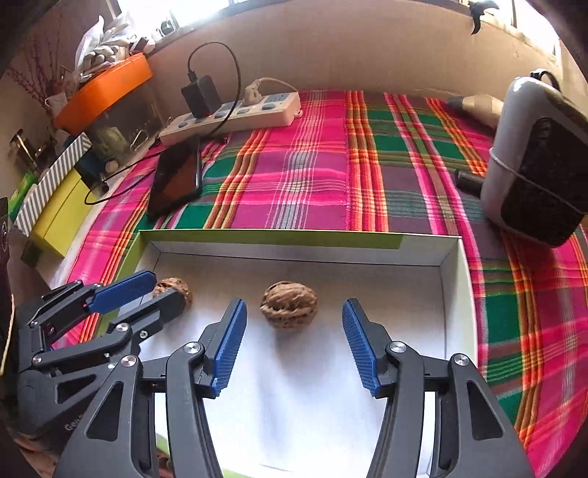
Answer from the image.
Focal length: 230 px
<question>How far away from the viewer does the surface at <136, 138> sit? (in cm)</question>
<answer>about 38.2cm</answer>
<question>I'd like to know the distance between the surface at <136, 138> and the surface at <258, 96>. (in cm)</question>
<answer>about 31.8cm</answer>
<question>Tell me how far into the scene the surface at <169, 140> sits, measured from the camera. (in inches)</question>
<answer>about 13.1in</answer>
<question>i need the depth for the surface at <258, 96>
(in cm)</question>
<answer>about 29.1cm</answer>
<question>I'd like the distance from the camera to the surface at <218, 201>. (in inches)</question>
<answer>about 8.4in</answer>
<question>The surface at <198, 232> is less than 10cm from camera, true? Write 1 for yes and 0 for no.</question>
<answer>0</answer>
